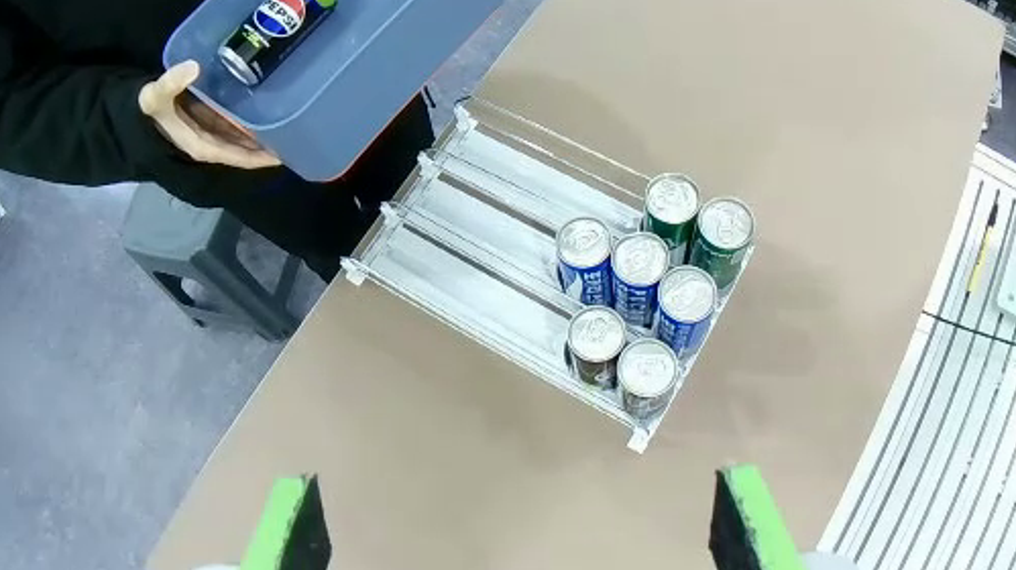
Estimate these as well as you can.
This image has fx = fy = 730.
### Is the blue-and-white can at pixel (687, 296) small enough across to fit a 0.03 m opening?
No.

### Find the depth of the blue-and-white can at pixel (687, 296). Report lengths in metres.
0.615 m.

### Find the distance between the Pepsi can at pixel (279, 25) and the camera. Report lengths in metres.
0.617 m.

